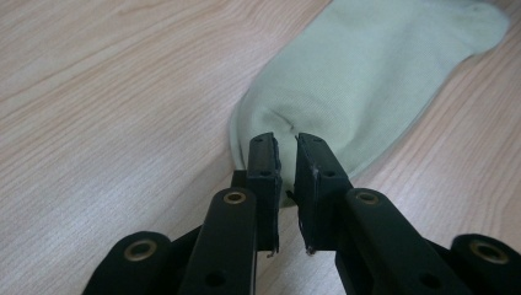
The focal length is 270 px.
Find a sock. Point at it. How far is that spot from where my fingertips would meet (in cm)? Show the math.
Where the fingertips would meet: at (283, 165), depth ≈ 11.4 cm
Sock: at (344, 89), depth ≈ 13.1 cm
Forward = object depth − fingertip depth = 13.1 − 11.4 = 1.7 cm
Right of the fingertips ≈ 3.2 cm
Down from the fingertips ≈ -3.6 cm
Straight-line distance = √(forward² + right² + down²) = √(1.7² + 3.2² + (-3.6)²) = 5.1 cm
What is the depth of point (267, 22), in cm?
15.5
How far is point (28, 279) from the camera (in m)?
0.103
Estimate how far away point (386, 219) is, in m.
0.063
